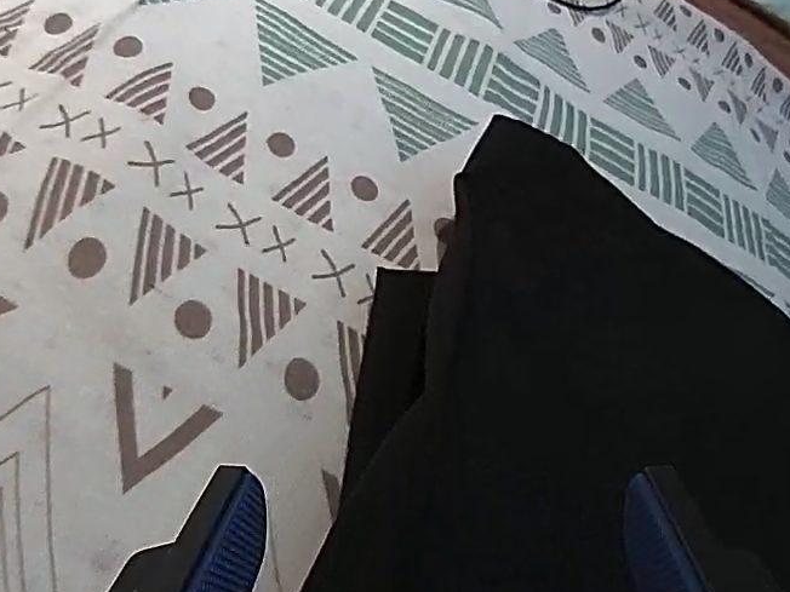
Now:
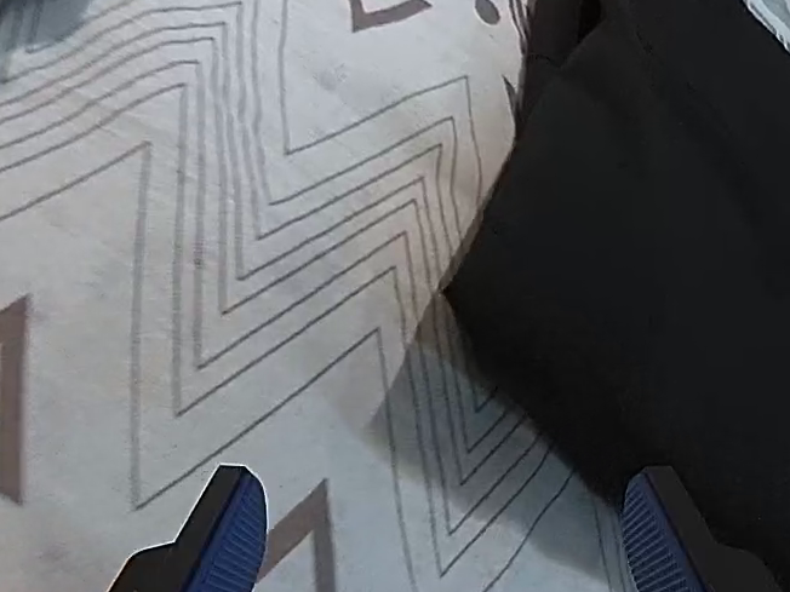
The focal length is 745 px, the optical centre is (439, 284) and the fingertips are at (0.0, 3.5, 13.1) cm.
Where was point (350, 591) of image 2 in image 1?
out of view
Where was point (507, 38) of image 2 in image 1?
[327, 409]
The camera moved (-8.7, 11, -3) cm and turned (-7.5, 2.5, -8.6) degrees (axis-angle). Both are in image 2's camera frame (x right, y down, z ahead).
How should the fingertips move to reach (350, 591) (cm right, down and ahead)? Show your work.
Match in image 1: out of view, so can't triangulate
Estimated depth ≈ 17.0 cm
Right of the camera ≈ -2.2 cm
Down from the camera ≈ 7.5 cm
From the fingertips = (right, down, depth) − fingertips = (-2.2, 7.5, 17.0) − (0.0, 3.5, 13.1) = (-2.2, 4.0, 3.9) cm
Between the fingers? no
